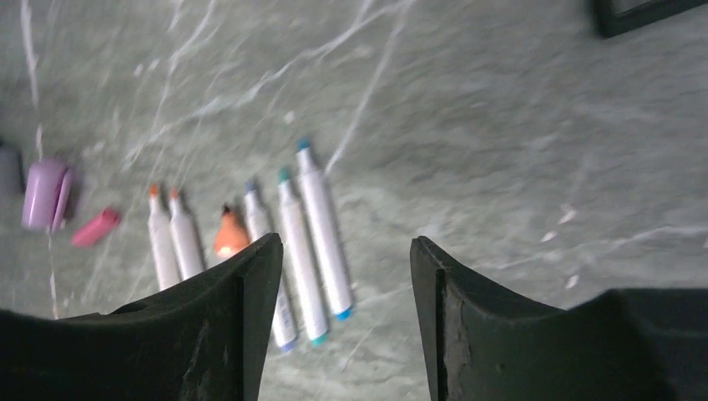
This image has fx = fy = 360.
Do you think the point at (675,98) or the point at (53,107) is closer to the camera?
point at (675,98)
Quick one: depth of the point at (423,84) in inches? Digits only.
7.5
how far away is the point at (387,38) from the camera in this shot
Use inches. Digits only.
7.4
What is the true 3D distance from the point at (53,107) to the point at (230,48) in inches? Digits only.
4.8
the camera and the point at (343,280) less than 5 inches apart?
no
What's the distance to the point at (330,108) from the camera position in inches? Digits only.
7.9
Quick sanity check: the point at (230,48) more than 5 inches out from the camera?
yes
